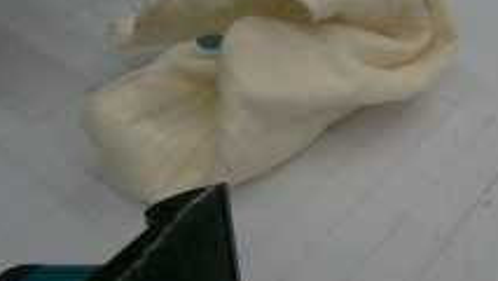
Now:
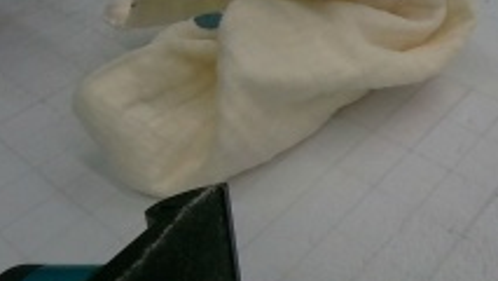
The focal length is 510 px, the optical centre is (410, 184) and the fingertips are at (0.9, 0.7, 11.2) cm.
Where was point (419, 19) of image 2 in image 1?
[407, 41]
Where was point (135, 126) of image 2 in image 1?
[141, 141]
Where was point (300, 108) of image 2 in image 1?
[296, 123]
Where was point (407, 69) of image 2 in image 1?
[396, 86]
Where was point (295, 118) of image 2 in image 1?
[291, 132]
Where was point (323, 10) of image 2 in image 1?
[317, 32]
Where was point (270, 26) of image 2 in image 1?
[268, 47]
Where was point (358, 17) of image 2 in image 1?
[350, 39]
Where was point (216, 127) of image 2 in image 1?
[217, 141]
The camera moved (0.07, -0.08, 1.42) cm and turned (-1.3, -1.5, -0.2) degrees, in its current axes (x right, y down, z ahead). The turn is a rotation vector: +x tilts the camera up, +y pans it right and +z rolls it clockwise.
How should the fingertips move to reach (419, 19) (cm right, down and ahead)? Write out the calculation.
Same point in image 1: (407, 41)
Lens distortion: small
With the camera's turn undone = (407, 41) rotated by (1.3, 1.5, 0.2) degrees = (421, 28)
Disparity in y = 28 - 19 = 9 px, too small to triangulate
Depth ~ 21.2 cm
Right of the camera = (x - centre x) * depth / focal length = (419 - 410) * 21.2 / 510 = 0.4 cm
Down from the camera = (y - centre y) * depth / focal length = (19 - 184) * 21.2 / 510 = -6.9 cm
Offset = (right, down, depth) - fingertips = (0.4, -6.9, 21.2) - (0.9, 0.7, 11.2) = (-0.5, -7.6, 10.0) cm
Between the fingers? no
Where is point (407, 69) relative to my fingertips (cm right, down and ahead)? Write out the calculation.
Same point in image 1: (396, 86)
Lens distortion: small
With the camera's turn undone = (396, 86) rotated by (1.3, 1.5, 0.2) degrees = (410, 74)
Disparity in y = 74 - 69 = 5 px, too small to triangulate
Depth ~ 20.6 cm
Right of the camera = (x - centre x) * depth / focal length = (407 - 410) * 20.6 / 510 = -0.1 cm
Down from the camera = (y - centre y) * depth / focal length = (69 - 184) * 20.6 / 510 = -4.6 cm
Offset = (right, down, depth) - fingertips = (-0.1, -4.6, 20.6) - (0.9, 0.7, 11.2) = (-1.0, -5.3, 9.4) cm
Between the fingers? no
